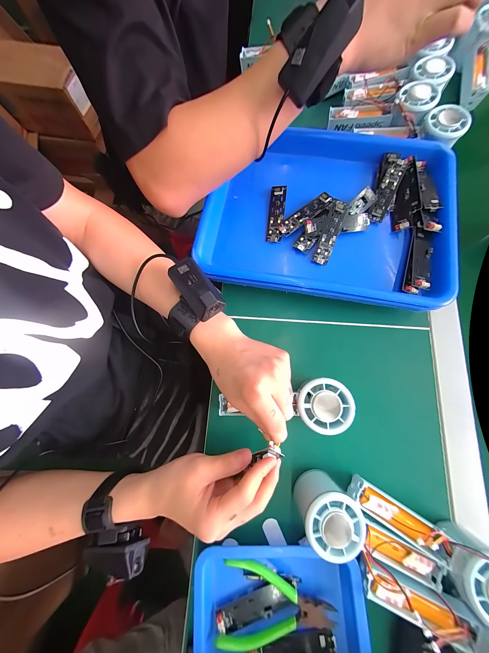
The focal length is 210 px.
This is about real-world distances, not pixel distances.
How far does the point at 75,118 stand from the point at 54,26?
93.4 cm

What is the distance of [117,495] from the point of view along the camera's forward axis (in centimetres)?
23.5

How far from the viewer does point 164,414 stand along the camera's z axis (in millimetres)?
360

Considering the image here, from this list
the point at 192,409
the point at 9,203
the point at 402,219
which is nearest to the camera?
the point at 9,203

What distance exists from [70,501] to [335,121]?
0.662m

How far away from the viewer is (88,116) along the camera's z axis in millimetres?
823

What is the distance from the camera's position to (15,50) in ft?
2.567

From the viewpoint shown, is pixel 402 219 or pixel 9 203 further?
pixel 402 219

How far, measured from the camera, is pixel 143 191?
0.910 feet

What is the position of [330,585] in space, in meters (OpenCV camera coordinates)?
(0.100, 0.301, 0.250)

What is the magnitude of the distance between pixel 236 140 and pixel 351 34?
0.412ft

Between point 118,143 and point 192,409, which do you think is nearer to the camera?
point 118,143

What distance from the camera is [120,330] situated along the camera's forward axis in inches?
11.99

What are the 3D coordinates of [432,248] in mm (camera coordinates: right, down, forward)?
(252, -105, 287)

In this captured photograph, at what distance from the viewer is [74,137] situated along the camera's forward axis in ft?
2.960

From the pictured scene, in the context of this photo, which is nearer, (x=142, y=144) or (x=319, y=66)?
(x=319, y=66)

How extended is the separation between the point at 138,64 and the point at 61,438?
0.448 m

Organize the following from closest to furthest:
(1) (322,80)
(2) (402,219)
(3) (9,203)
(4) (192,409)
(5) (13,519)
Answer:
(3) (9,203)
(1) (322,80)
(5) (13,519)
(2) (402,219)
(4) (192,409)

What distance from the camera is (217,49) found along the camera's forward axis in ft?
1.080

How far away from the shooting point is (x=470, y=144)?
1135 mm

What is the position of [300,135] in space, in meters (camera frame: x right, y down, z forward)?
(0.086, -0.291, 0.329)

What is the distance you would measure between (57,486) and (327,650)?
34.6cm

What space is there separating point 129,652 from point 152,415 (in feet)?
1.549
